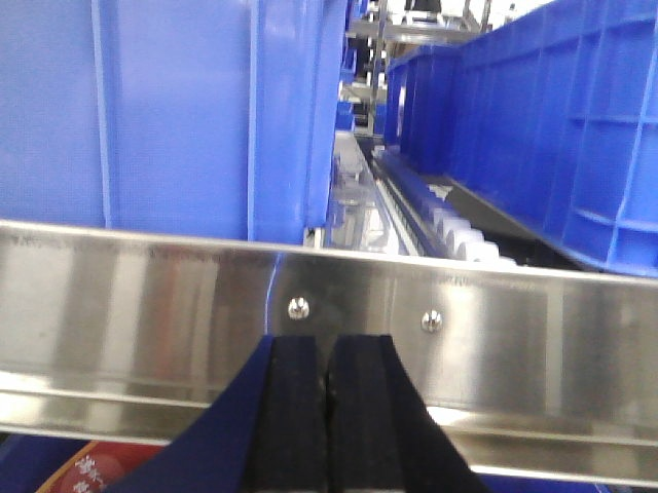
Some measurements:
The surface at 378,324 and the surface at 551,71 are 202 mm apart.
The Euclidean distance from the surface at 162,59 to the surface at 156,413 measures 161 mm.
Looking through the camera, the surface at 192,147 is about 230 mm away.
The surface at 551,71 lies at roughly 317 mm from the camera.
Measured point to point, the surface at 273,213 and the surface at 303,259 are 36 mm apart.
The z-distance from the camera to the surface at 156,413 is 240 mm.
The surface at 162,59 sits 218 mm from the camera.
